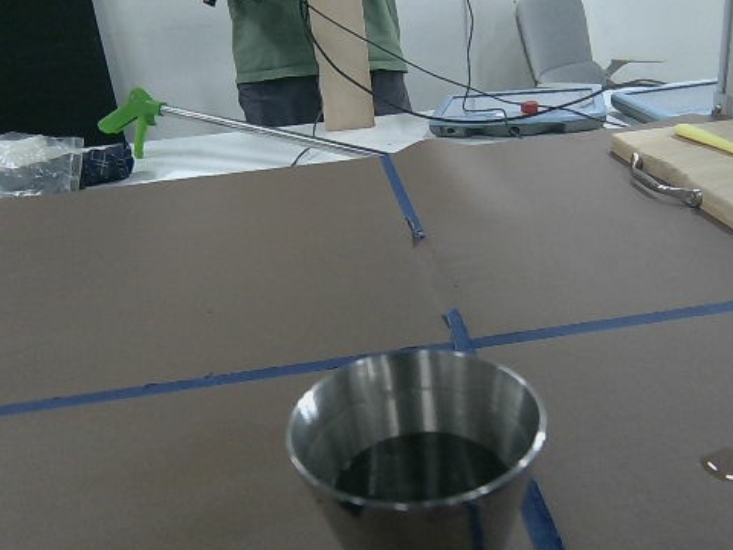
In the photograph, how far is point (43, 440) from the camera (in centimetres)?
34.3

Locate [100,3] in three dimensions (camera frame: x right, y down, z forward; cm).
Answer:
(-86.6, -88.4, 236.1)

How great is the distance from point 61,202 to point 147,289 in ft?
0.876

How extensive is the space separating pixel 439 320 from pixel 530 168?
29.3 centimetres

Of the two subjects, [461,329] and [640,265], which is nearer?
[461,329]

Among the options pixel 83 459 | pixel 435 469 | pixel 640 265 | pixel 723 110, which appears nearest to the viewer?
pixel 435 469

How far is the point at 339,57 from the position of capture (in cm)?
127.0

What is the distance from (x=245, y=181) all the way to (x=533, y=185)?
11.07 inches

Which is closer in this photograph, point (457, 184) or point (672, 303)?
point (672, 303)

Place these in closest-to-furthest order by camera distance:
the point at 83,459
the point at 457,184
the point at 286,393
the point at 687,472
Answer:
the point at 687,472 → the point at 83,459 → the point at 286,393 → the point at 457,184

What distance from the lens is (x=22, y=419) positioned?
1.187 feet

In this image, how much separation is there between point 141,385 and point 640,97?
3.538 ft

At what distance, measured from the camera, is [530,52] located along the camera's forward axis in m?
2.284

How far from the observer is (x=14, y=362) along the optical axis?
41.8 centimetres

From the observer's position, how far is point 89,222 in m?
0.640

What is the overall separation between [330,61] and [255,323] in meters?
0.922

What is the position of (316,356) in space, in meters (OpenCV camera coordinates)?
(-0.026, 0.044, 0.384)

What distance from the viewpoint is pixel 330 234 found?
550 millimetres

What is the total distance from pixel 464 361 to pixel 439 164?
1.858ft

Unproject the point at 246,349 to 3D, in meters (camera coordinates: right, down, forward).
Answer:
(-0.067, 0.041, 0.402)

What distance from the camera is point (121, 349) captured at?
0.419m

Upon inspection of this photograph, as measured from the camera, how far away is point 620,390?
325 mm

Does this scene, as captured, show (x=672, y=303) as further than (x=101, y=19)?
No
